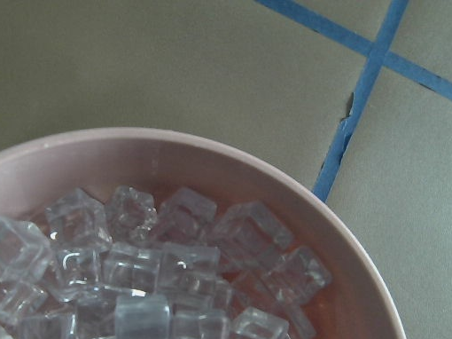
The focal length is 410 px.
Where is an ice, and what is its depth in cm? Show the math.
Location: (141, 317)
Endpoints: (115, 334), (168, 335)
Span in pixels = √((168 - 115)² + (335 - 334)²) = 53 px
True span ≈ 2.0 cm
Depth = focal length · true span / span in pixels = 410 · 2.0 / 53 = 15.5 cm
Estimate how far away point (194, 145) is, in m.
0.14
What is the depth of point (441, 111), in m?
0.25
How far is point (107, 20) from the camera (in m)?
0.23
